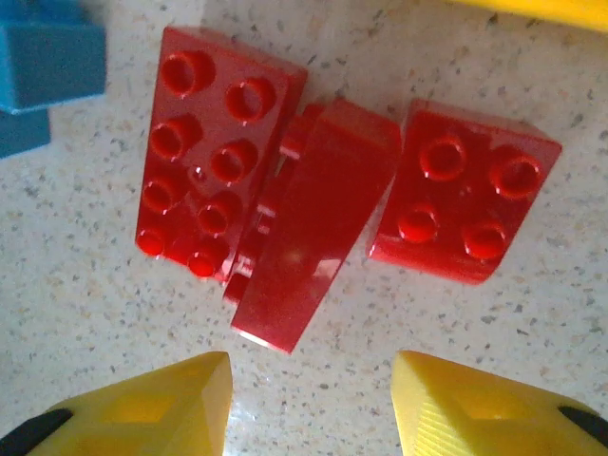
Pixel (85, 122): how much farther than pixel (154, 98)? No need to be exact. Use a full sentence.
The difference in camera distance, pixel (85, 122) minus pixel (154, 98), is 3 cm.
Estimate the distance that separates the blue lego at (47, 66) and pixel (490, 269). No need to be exact. Use a full sentence.
A string stretched from the blue lego at (47, 66) to pixel (490, 269) would measure 12 cm.
What's the range from the camera to pixel (386, 305)? No need to be exact. Use a full sentence.
Pixel (386, 305) lies at roughly 13 cm from the camera.
What's the range from the camera to the blue lego at (47, 66)? No need to be exact. Use a full sentence.
The blue lego at (47, 66) has a depth from the camera of 9 cm.
Which lies at the greater depth: pixel (490, 269) or pixel (98, 266)? Use a full sentence.
In terms of distance to the camera, between pixel (490, 269) and pixel (98, 266) the larger belongs to pixel (98, 266).
